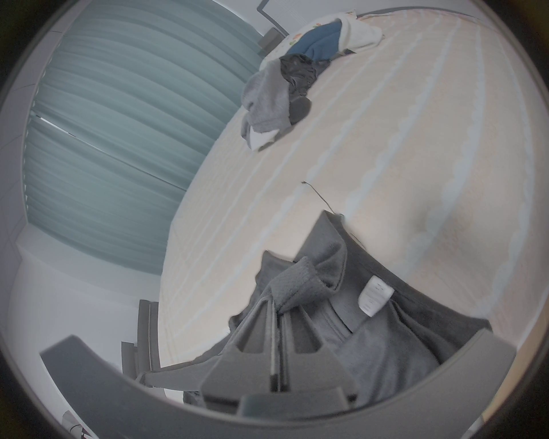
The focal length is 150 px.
Operator: From the camera, how far is the spot at pixel (166,292)?
Robot: 25.1 inches
Operator: quick check: the spot at pixel (177,118) or the spot at pixel (203,217) closer to cam?
Robot: the spot at pixel (203,217)
Operator: For the spot at pixel (237,258) and the spot at pixel (167,122), which is farther from the camera?
Robot: the spot at pixel (167,122)
Operator: quick q: the spot at pixel (364,139) under 3 inches from the cam? Write 1 for yes and 0 for no.
Robot: 0
Operator: how far away is the spot at pixel (158,166) from the camera in this shot
Robot: 46.0 inches
Operator: Tell me how far it is between the spot at pixel (167,122) and the spot at pixel (364,139).
Robot: 60.9 inches
Operator: how far away is the spot at pixel (203,217) from the spot at pixel (158,166)
Robot: 48.2 inches
